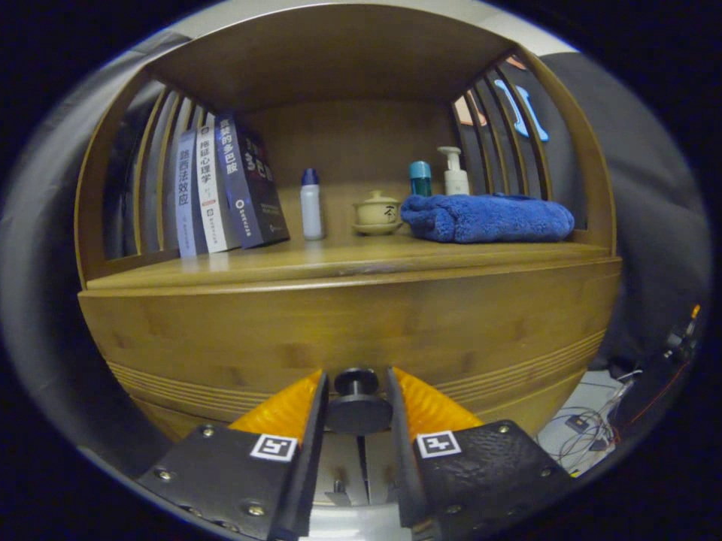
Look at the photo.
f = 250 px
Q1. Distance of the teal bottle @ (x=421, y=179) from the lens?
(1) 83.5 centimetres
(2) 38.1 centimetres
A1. (2) 38.1 centimetres

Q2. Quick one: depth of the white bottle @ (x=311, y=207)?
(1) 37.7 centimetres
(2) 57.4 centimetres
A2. (1) 37.7 centimetres

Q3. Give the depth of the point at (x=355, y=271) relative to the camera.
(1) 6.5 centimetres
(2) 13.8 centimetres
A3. (2) 13.8 centimetres

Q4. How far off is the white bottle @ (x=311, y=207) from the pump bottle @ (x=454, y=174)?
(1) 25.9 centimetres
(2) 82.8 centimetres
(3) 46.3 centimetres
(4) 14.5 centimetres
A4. (1) 25.9 centimetres

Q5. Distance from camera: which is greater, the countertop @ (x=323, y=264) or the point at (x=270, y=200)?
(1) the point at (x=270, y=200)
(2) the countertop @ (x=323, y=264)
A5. (1) the point at (x=270, y=200)

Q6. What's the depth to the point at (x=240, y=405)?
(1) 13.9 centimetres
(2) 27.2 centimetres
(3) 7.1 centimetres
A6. (1) 13.9 centimetres

